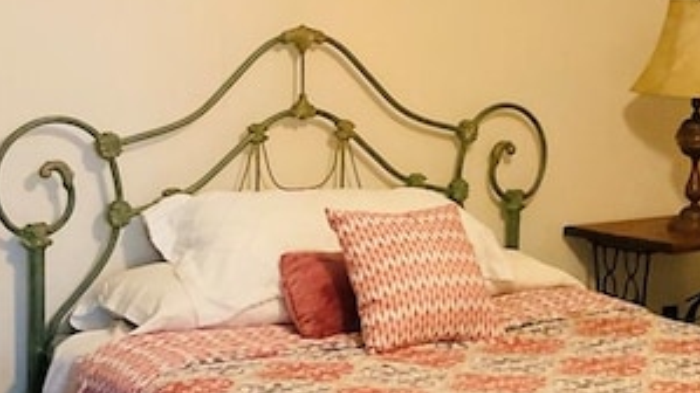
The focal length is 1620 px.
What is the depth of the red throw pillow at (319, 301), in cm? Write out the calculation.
Edge pixels: (319, 252), (319, 340)
Actual span ~ 22.1 cm
Span in the image = 340 - 252 = 88 px
Distance = focal length * actual span / span in the image = 1620 * 22.1 / 88 = 406.8 cm
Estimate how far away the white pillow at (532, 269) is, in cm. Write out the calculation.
Edge pixels: (499, 249), (583, 287)
Actual span ~ 26.5 cm
Span in the image = sqrt((583 - 499)**2 + (287 - 249)**2) = 92 px
Distance = focal length * actual span / span in the image = 1620 * 26.5 / 92 = 466.6 cm
